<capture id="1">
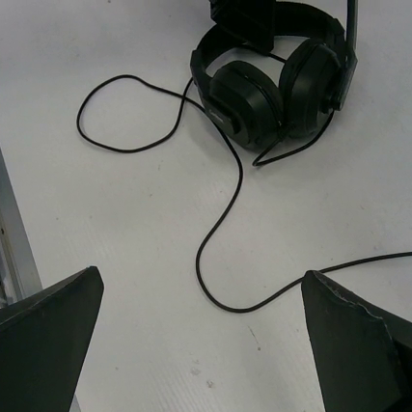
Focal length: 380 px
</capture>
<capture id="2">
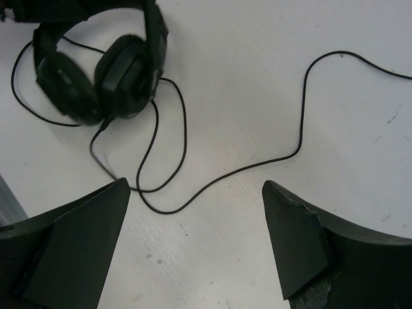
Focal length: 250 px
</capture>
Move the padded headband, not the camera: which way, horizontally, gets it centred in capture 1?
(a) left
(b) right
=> (a)
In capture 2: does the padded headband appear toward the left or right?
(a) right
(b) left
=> (b)
